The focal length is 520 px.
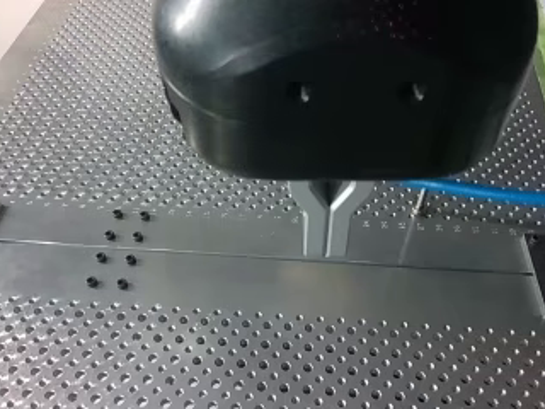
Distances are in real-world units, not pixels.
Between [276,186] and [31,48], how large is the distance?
1.542ft

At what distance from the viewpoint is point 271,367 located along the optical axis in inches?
18.14

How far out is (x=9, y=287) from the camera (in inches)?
20.49

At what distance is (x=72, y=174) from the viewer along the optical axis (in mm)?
627

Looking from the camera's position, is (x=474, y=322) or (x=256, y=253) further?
(x=256, y=253)

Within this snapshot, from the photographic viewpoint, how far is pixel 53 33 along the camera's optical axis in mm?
835

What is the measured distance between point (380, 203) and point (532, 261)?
170mm

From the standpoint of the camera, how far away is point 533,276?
0.525 m

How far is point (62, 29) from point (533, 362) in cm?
80.4

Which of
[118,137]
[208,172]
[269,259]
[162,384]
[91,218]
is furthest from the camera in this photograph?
[118,137]

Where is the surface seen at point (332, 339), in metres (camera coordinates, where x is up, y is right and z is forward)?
(-0.127, 0.057, 0.479)

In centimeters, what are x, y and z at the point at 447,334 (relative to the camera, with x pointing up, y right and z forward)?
(-12.3, 16.5, 48.2)

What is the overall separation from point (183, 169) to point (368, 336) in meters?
0.300

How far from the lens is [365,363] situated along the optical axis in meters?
0.463

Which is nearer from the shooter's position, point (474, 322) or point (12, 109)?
point (474, 322)

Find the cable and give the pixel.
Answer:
(518, 195)

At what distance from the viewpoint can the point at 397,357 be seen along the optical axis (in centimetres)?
46.7

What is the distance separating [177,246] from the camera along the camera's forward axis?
55.4cm
